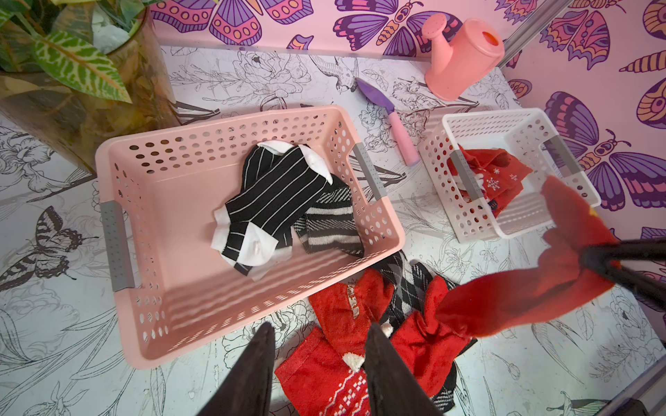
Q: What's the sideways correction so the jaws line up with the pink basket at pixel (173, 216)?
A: For the pink basket at pixel (173, 216): 19.3 centimetres to the left.
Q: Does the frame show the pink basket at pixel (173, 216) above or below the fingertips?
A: In the frame, the pink basket at pixel (173, 216) is above the fingertips.
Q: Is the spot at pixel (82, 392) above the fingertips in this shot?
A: No.
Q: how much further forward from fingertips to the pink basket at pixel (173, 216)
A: Roughly 20.3 centimetres.
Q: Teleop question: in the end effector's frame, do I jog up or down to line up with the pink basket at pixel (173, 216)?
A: For pointing at the pink basket at pixel (173, 216), the required vertical shift in the gripper's frame is down.
